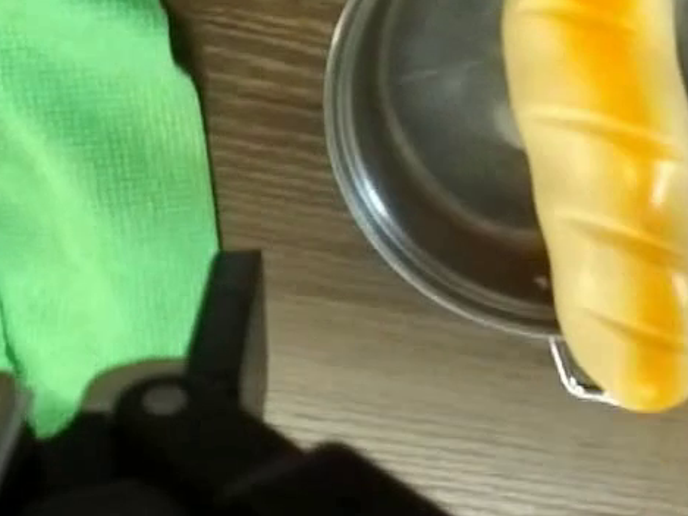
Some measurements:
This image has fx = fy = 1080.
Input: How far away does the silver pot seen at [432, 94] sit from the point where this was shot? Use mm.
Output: The depth is 240 mm.
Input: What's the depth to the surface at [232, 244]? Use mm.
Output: About 270 mm from the camera.
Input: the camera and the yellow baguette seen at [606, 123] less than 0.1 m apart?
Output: No.
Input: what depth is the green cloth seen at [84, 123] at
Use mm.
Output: Close to 250 mm.
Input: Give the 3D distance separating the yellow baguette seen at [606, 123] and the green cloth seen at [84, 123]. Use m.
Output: Roughly 0.121 m in a straight line.
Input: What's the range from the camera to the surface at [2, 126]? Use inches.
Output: I'd estimate 10.1 in.
